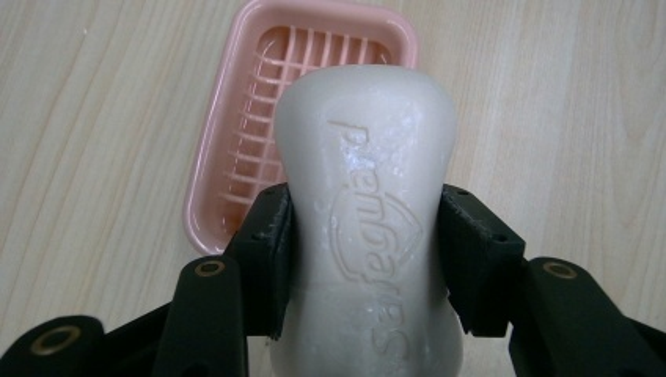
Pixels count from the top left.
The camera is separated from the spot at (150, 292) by 168 millimetres.
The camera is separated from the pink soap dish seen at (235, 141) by 155 millimetres.
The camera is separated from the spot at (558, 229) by 166 millimetres.
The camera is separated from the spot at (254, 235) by 69 millimetres.
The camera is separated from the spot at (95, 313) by 168 millimetres.
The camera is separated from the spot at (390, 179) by 72 millimetres.
